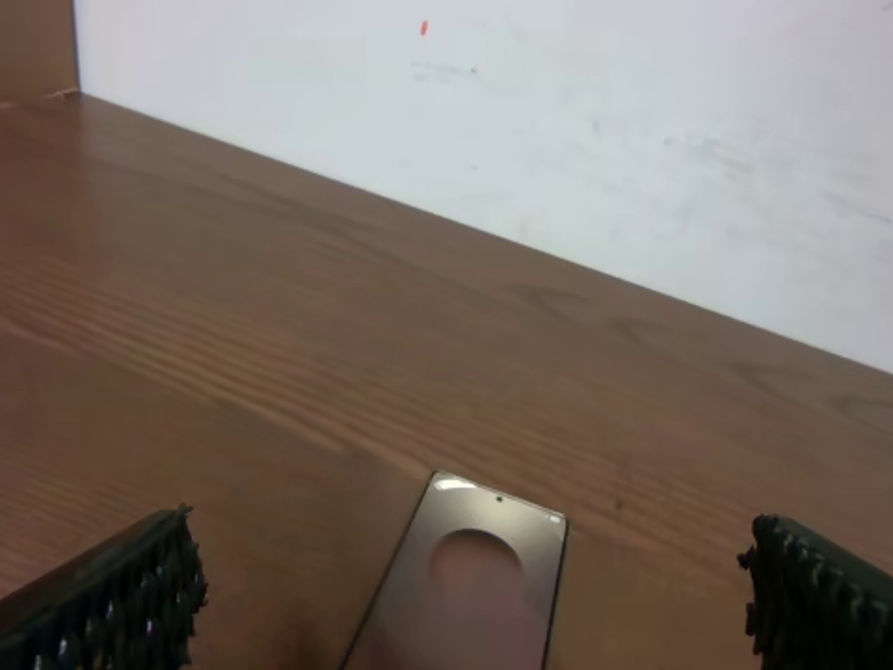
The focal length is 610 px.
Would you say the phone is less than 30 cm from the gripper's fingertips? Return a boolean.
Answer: True
